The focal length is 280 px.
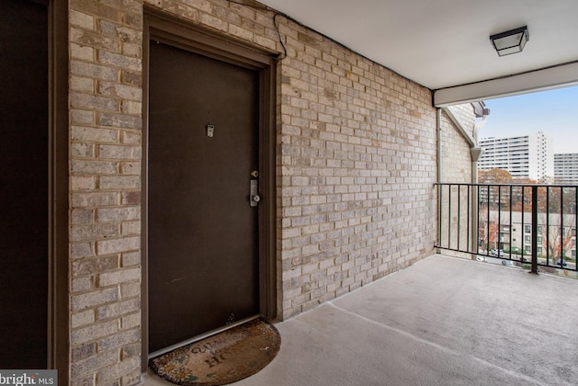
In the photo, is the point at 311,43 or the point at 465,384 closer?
the point at 465,384

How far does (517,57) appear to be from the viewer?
3.16 meters

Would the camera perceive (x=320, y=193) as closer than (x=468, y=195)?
Yes

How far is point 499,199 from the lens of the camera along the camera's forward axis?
12.7ft

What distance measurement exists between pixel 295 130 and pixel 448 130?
3.76 meters

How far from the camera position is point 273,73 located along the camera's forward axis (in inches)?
89.8

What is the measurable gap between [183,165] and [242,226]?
68 centimetres

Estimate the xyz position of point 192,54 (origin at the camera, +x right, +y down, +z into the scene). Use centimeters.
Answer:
(-68, -97, 195)

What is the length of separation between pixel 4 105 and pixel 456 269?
449 centimetres

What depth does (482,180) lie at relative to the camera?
569 centimetres

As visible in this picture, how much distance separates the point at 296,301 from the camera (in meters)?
2.37

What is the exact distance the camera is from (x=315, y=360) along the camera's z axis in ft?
5.81

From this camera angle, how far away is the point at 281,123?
2243mm

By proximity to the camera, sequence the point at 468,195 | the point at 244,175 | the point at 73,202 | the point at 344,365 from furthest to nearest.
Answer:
the point at 468,195 > the point at 244,175 > the point at 344,365 > the point at 73,202

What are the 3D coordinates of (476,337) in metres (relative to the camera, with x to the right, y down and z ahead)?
(1.39, 1.07, 2.04)

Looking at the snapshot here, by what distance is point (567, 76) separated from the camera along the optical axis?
329cm

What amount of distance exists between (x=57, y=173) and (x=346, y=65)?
8.57 feet

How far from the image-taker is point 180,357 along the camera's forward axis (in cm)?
178

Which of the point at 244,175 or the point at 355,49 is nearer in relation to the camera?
the point at 244,175

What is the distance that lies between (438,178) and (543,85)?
1666 millimetres

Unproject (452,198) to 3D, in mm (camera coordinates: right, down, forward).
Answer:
(2858, 105, 4838)

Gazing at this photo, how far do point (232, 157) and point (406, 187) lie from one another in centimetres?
261

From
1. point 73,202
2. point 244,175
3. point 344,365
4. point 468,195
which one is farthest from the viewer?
point 468,195
